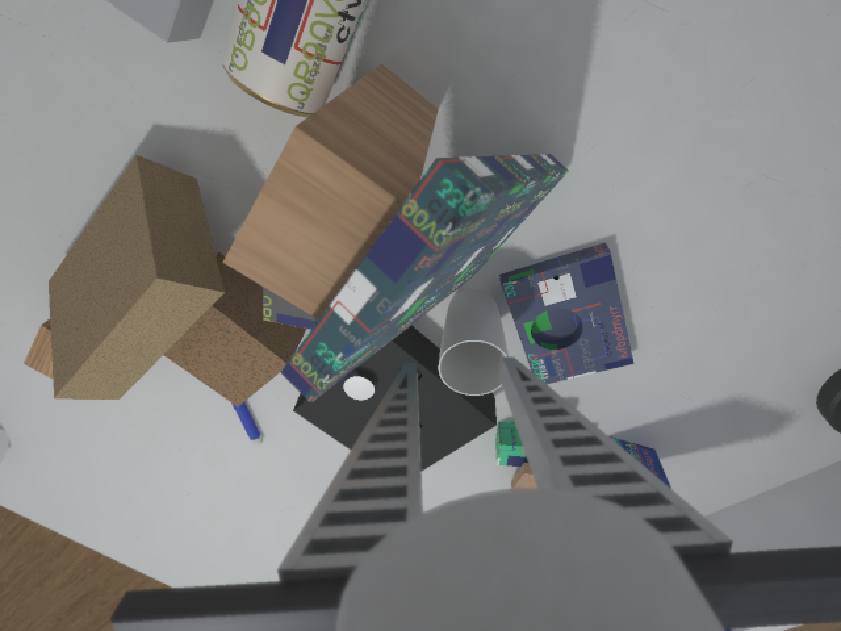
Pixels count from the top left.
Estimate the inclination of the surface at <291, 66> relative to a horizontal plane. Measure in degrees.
22 deg.
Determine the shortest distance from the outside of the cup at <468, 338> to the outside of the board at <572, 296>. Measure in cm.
1 cm.
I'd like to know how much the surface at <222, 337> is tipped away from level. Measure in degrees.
0 deg.
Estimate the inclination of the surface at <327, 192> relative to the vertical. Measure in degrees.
90 deg.
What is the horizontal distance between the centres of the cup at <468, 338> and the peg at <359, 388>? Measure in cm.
11 cm.
